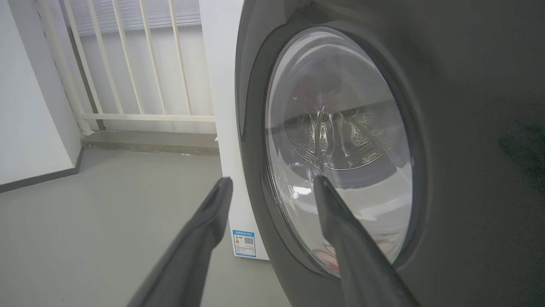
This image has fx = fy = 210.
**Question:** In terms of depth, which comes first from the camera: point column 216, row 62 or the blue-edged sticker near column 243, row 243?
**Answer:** point column 216, row 62

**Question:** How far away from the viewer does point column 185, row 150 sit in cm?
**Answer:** 128.4

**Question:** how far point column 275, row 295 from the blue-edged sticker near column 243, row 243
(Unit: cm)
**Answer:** 15.6

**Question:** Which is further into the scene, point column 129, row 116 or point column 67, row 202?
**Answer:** point column 129, row 116

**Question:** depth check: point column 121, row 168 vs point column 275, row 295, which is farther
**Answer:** point column 121, row 168

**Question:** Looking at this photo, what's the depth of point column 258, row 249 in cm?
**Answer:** 60.5

